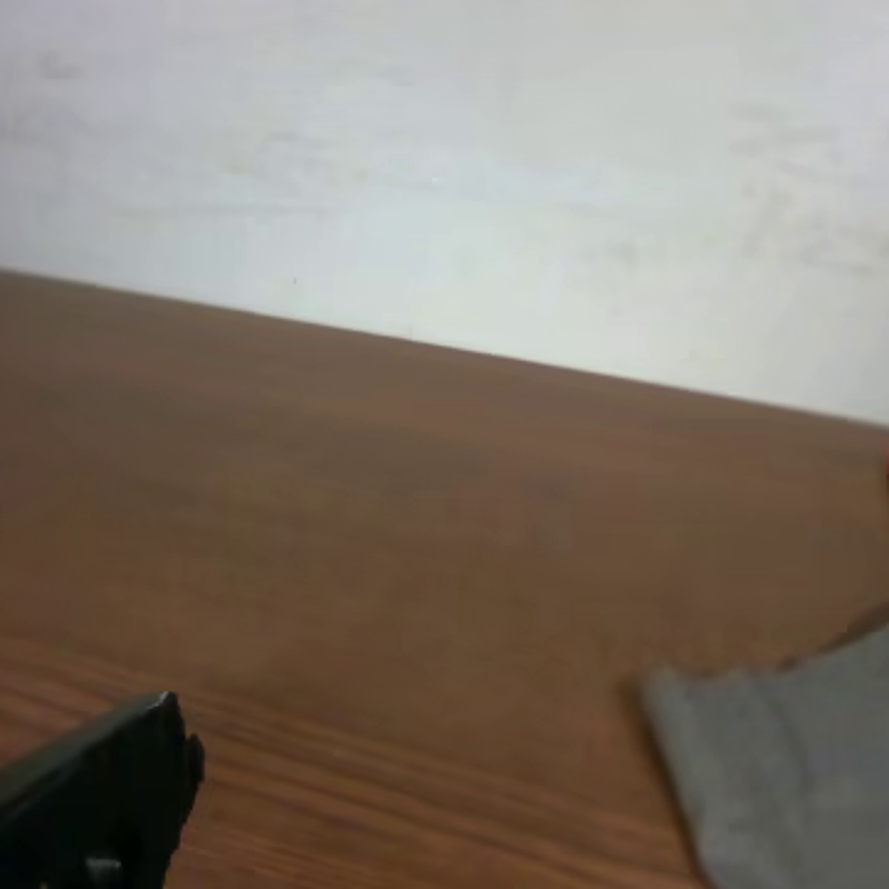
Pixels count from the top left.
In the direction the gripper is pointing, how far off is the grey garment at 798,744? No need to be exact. 168 mm
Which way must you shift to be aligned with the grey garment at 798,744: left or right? right
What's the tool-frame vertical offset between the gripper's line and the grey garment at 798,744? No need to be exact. 169 mm down
